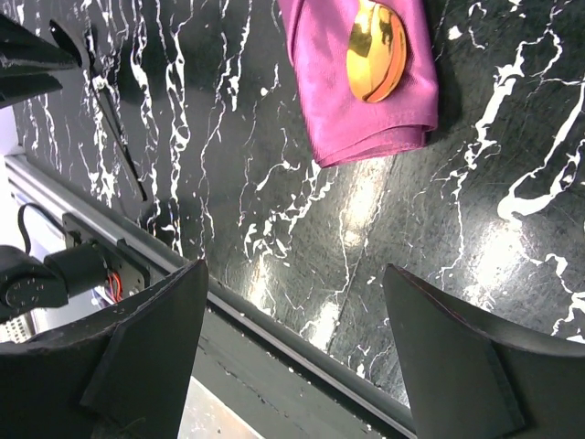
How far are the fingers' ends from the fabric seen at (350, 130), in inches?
4.1 in.
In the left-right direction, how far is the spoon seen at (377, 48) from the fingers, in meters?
Right: 0.045 m.
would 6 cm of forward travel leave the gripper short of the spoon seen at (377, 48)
Yes.
